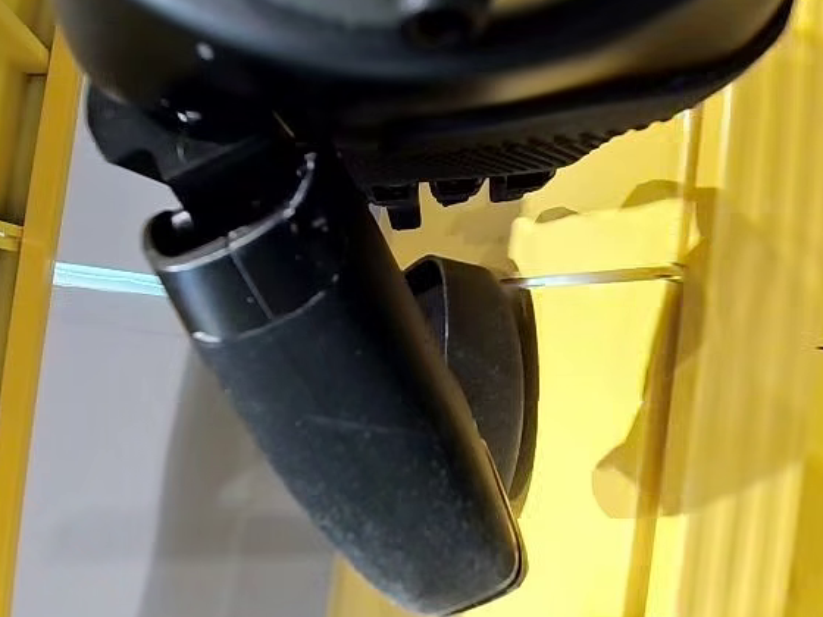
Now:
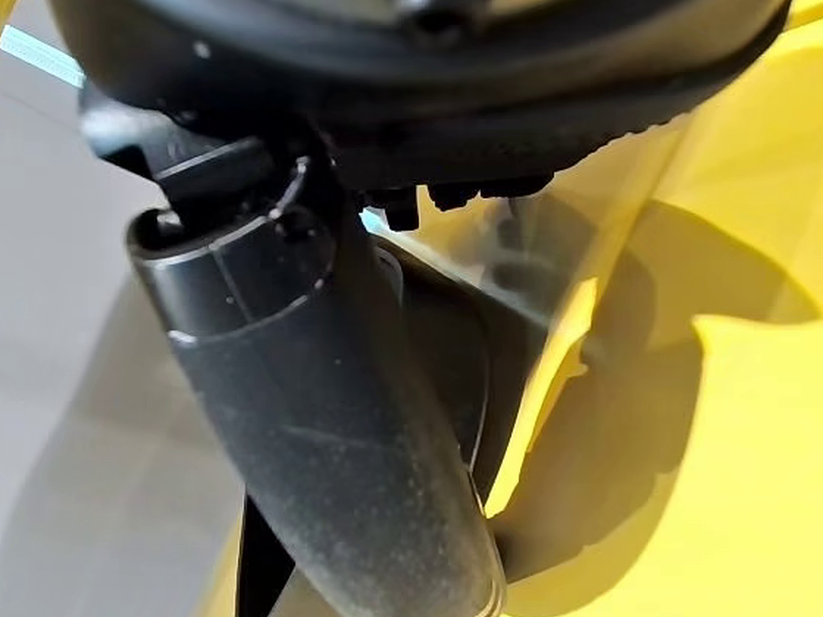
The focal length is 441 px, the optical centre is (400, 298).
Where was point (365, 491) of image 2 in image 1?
moved
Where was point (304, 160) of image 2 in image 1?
on the gripper
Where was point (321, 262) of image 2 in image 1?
on the gripper
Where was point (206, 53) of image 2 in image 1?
on the gripper
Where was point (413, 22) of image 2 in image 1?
on the gripper
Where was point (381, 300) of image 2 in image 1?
on the gripper
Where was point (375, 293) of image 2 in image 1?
on the gripper
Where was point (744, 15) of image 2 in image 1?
on the gripper
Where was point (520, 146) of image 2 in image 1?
on the gripper
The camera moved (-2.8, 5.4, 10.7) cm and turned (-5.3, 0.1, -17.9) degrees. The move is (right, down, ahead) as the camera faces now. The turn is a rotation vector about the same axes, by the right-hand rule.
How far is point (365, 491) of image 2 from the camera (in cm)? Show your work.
In image 1: it moved, so can't triangulate
Estimated depth ≈ 6.6 cm
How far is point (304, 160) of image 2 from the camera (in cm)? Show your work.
In image 1: it moves with the camera, so can't triangulate
Estimated depth ≈ 5.5 cm
